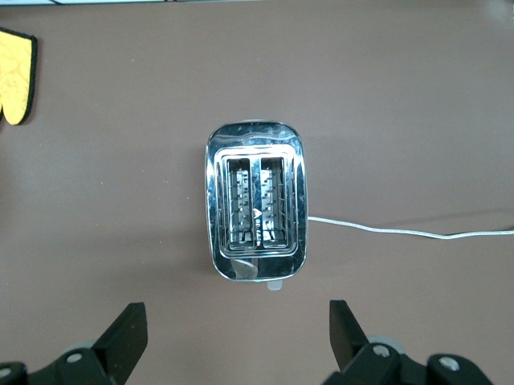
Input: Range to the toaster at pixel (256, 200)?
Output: 18.8 in
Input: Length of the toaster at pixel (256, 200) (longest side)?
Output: 9.8 in
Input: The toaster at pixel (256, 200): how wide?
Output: 6.1 in
